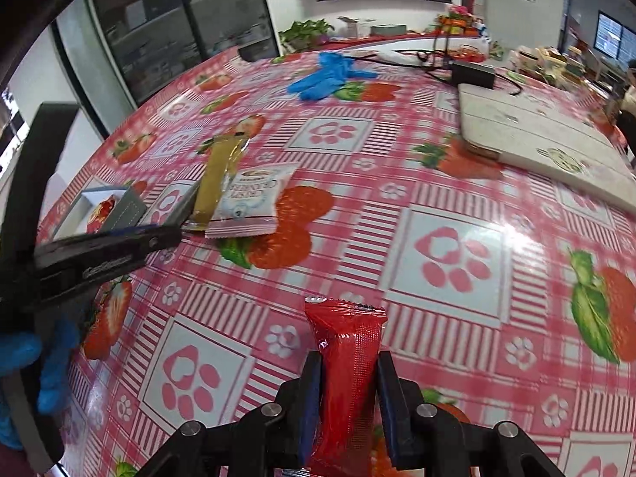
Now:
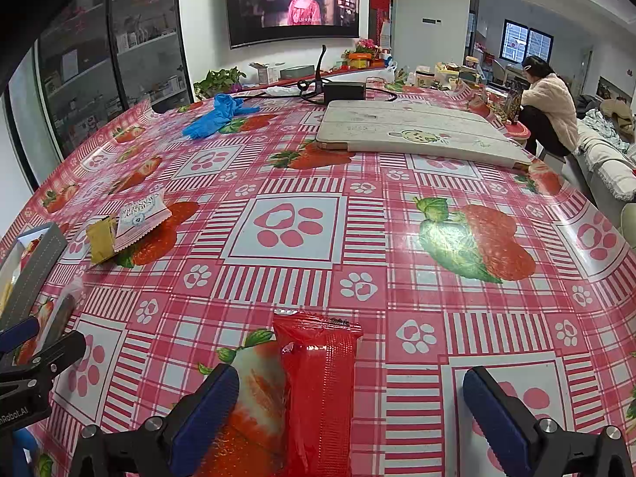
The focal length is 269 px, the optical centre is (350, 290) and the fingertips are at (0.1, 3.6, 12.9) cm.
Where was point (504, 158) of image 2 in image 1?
[635, 207]
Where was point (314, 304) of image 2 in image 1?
[482, 368]
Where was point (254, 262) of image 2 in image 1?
[421, 304]
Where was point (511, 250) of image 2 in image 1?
[630, 328]
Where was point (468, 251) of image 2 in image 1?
[603, 326]
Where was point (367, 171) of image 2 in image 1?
[523, 199]
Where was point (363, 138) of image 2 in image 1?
[514, 151]
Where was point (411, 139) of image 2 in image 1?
[558, 164]
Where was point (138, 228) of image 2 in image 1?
[254, 214]
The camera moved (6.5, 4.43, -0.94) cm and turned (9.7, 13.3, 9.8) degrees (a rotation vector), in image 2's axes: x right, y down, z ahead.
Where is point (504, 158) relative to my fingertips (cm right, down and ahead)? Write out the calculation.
Match in image 1: (635, 207)
Lens distortion: too large to triangulate
Depth by eye ≈ 23.4 cm
Right of the camera ≈ 16.9 cm
Down from the camera ≈ -14.5 cm
Offset = (right, down, depth) − fingertips = (16.9, -14.5, 23.4) − (0.1, 3.6, 12.9) = (16.8, -18.1, 10.5) cm
Would closing now pinch that exact spot? no
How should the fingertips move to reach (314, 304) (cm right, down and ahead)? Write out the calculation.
Match in image 1: (482, 368)
Lens distortion: too large to triangulate
Depth by eye ≈ 13.6 cm
Right of the camera = (x − centre x) × depth ÷ focal length = (314 − 350) × 13.6 ÷ 269 = -1.8 cm
Down from the camera = (y − centre y) × depth ÷ focal length = (304 − 290) × 13.6 ÷ 269 = 0.7 cm
Offset = (right, down, depth) − fingertips = (-1.8, 0.7, 13.6) − (0.1, 3.6, 12.9) = (-1.9, -2.9, 0.7) cm
Would closing now pinch that exact spot? no
